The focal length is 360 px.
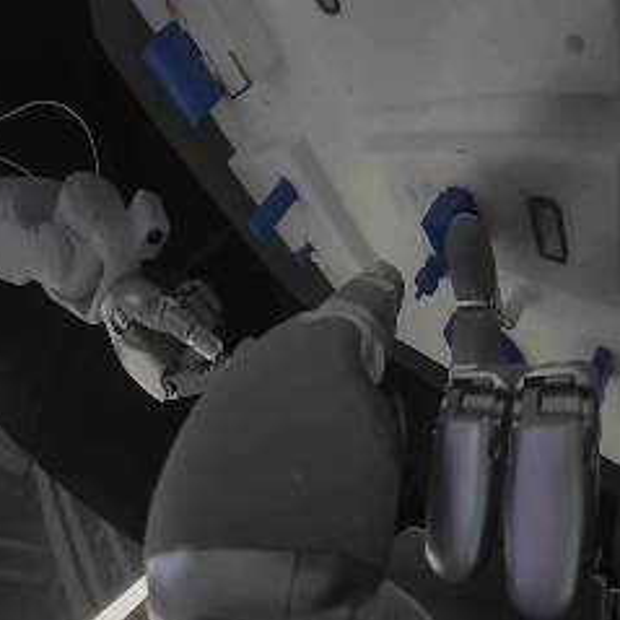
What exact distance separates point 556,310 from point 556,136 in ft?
0.259

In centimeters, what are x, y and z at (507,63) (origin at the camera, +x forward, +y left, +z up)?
(7.1, -4.6, 5.2)

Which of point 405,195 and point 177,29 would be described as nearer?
point 405,195

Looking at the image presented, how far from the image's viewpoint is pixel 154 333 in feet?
1.260

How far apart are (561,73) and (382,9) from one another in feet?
0.185

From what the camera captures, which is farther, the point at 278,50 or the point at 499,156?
the point at 278,50

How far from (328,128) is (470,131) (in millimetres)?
93

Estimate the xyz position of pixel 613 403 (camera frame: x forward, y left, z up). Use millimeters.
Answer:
(133, -158, -40)

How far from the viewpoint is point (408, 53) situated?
3.76 inches

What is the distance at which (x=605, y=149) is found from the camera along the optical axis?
6.5 centimetres

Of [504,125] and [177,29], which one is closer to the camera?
[504,125]

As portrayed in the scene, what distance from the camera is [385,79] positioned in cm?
11.2

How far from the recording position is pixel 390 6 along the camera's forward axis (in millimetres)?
88

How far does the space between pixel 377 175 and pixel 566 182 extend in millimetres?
93

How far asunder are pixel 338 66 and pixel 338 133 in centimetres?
5.2

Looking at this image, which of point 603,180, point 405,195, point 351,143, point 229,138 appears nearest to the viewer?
point 603,180

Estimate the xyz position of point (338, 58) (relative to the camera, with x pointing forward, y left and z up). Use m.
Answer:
(0.124, -0.007, 0.078)

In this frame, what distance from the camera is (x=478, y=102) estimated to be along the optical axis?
0.316 ft

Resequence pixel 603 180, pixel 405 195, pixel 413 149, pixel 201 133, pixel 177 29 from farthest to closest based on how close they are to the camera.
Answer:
pixel 201 133
pixel 177 29
pixel 405 195
pixel 413 149
pixel 603 180

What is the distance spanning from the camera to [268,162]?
9.79 inches

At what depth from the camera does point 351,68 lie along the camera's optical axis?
4.80 inches

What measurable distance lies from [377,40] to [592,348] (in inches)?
5.57

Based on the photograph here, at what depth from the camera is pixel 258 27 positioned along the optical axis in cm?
15.8
